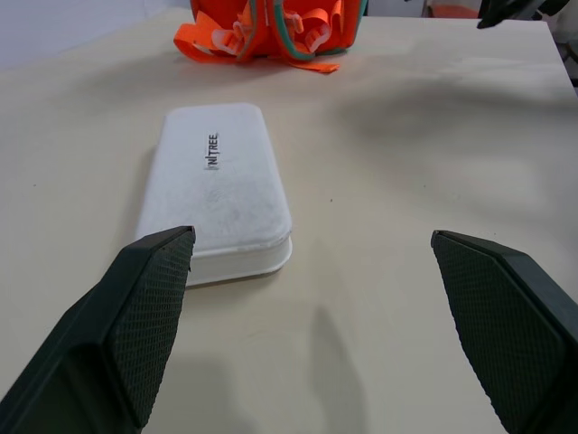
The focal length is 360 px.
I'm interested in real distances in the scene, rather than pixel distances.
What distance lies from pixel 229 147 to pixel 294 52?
24.6 centimetres

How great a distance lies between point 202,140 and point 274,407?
0.158 meters

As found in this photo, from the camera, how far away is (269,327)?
155 millimetres

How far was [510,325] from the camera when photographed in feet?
0.223

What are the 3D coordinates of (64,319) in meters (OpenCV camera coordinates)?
(-0.038, 0.017, 0.060)

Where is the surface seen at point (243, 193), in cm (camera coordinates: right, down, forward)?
(-2.3, -1.2, 18.2)

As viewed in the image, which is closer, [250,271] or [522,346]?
[522,346]

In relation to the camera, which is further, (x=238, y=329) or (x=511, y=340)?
(x=238, y=329)

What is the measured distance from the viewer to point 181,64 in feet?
1.509

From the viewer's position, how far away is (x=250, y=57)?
0.452m

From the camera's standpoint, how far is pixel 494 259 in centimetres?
7.4

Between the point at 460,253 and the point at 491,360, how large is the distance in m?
0.025

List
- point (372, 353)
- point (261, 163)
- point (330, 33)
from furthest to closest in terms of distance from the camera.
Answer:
point (330, 33), point (261, 163), point (372, 353)

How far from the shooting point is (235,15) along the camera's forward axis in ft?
1.369

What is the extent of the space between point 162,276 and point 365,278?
0.114 meters

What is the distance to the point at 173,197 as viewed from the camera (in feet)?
0.592

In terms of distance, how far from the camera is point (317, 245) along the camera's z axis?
18.5cm

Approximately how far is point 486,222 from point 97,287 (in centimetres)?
19.6

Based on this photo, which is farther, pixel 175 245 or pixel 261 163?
pixel 261 163

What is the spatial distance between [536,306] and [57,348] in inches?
3.20

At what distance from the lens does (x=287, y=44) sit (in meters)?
0.398

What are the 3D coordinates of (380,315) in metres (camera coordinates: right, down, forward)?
(0.040, 0.043, 0.156)

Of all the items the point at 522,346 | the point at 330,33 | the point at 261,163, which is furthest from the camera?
the point at 330,33
